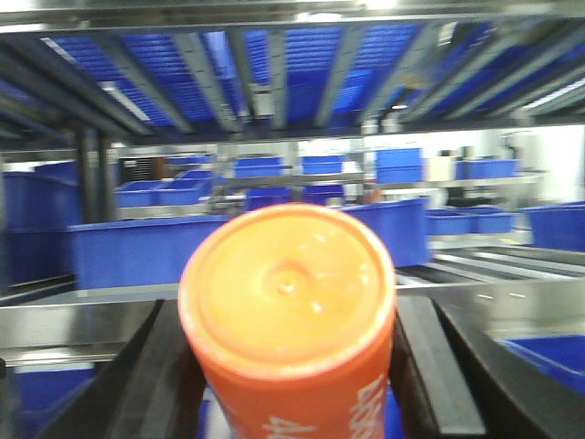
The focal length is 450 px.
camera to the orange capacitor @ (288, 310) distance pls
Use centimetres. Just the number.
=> 9.0
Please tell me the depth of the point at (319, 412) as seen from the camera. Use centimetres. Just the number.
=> 8.7
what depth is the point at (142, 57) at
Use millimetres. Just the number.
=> 1071
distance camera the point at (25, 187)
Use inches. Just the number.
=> 46.5
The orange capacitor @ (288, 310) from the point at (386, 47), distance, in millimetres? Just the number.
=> 1127
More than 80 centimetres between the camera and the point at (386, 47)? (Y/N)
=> Y
